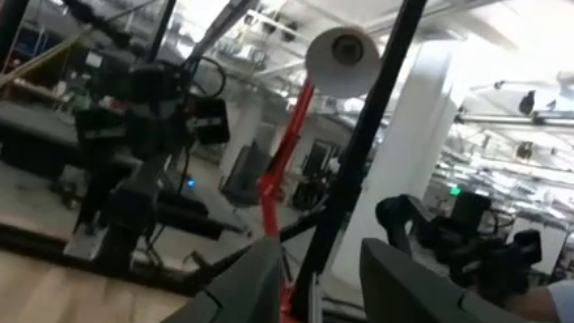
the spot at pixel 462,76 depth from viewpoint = 15 ft.
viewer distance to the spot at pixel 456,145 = 18 ft.
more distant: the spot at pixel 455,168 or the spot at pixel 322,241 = The spot at pixel 455,168.
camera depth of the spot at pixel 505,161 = 18 ft.
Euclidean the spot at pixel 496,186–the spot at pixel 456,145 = 2 ft.
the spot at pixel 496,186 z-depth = 18 ft.
